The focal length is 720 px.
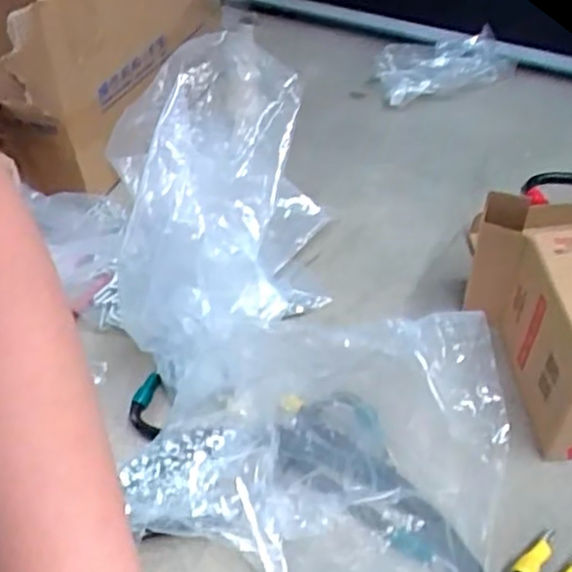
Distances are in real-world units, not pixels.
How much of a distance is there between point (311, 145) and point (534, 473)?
0.407 metres

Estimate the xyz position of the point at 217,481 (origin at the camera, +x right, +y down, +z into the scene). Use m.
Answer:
(-0.047, 0.134, 0.492)

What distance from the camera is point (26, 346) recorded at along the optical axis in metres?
0.291

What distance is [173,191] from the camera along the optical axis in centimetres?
46.8

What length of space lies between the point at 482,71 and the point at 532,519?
20.81 inches

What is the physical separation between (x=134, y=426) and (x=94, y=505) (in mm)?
260

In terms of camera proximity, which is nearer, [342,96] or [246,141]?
[246,141]

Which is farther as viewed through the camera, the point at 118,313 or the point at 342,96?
the point at 342,96

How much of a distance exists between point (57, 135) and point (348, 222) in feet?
0.928

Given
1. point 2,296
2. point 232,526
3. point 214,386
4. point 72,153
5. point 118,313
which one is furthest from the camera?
point 72,153

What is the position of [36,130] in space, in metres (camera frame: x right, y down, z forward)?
(-0.233, -0.145, 0.667)

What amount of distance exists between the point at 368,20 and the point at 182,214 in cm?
58.4

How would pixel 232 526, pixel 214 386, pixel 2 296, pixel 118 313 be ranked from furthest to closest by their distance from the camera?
pixel 118 313 > pixel 214 386 > pixel 232 526 > pixel 2 296

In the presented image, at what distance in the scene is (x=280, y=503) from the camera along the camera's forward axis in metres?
0.457

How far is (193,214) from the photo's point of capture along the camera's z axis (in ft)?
1.522

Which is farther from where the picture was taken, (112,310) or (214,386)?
(112,310)

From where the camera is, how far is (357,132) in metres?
0.757

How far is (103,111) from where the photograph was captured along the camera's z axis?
2.194 ft

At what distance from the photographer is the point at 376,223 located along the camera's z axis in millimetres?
698

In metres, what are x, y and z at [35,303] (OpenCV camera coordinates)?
(-0.104, 0.007, 0.296)

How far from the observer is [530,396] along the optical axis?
1.751 feet

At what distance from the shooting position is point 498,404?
354mm

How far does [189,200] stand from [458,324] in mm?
187
